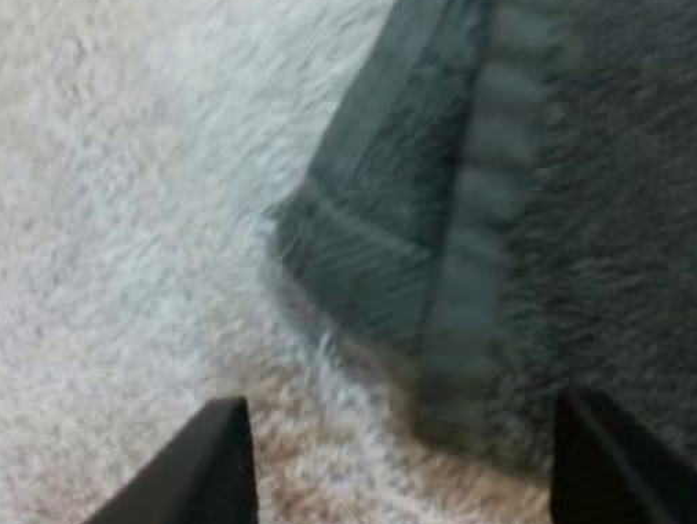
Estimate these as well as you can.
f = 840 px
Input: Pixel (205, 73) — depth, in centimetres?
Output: Roughly 14.6 cm
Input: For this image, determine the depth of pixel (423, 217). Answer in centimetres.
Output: Roughly 14.5 cm
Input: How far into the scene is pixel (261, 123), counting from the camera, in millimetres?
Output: Roughly 144 mm
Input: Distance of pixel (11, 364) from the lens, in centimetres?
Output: Roughly 15.1 cm
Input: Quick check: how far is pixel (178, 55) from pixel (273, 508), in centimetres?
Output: Roughly 8.0 cm
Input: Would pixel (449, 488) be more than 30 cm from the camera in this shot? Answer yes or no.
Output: No
